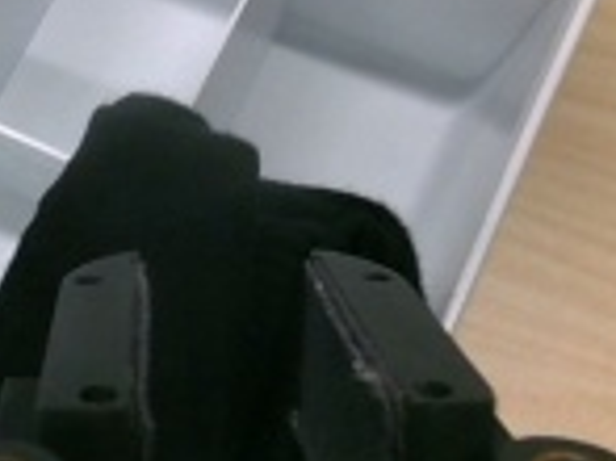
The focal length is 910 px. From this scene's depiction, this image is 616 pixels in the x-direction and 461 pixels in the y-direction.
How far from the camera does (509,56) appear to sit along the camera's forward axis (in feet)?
0.74

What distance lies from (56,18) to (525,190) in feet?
0.44

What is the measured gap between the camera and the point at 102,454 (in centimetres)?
7.1

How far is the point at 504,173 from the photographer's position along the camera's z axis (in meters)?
0.17

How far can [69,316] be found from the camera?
0.284 ft

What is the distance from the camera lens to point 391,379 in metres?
0.08

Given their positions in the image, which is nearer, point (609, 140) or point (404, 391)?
point (404, 391)

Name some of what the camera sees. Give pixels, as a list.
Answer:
- black cloth (203, 320)

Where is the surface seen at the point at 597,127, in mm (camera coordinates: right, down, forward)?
(74, -26, 257)

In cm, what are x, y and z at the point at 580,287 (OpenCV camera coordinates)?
(6.7, 1.5, 24.6)

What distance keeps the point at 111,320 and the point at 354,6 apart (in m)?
0.17

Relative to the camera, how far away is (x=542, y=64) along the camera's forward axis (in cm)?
17.9

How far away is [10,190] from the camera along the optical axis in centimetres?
23.3

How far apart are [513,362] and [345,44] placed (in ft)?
0.31

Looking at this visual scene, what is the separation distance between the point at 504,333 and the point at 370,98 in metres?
0.07

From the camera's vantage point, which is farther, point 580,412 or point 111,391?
point 580,412

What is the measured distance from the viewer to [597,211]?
0.25m
